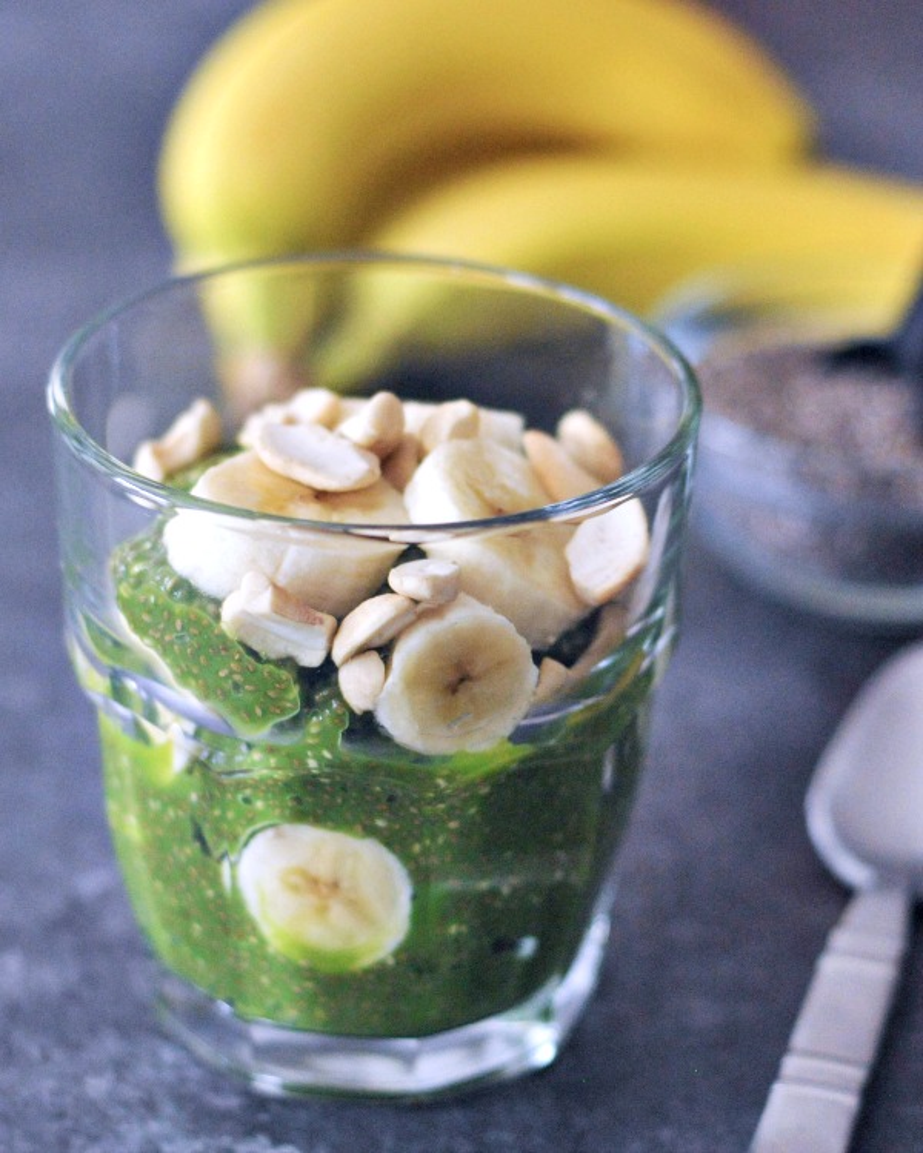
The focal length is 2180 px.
**Question:** how big is the glass base @ (385,1056) lengthwise
Tell me briefly.
**Answer:** I'd put the glass base @ (385,1056) at 5.7 cm.

**Question:** Whats the length of the banana slice @ (283,544)
Tell me briefly.
**Answer:** About 2.9 cm, I think.

**Question:** What's the depth to the green chia pudding @ (374,763)? Tell me briefly.
**Answer:** It's about 27.4 cm away.

**Question:** For my lab report, what is the width of the clear glass tumbler @ (456,740)? Tell me briefly.
**Answer:** About 7.9 cm across.

**Question:** Does the green chia pudding @ (374,763) fit in 4 cm of space side to side? (Y/N)
**Answer:** N

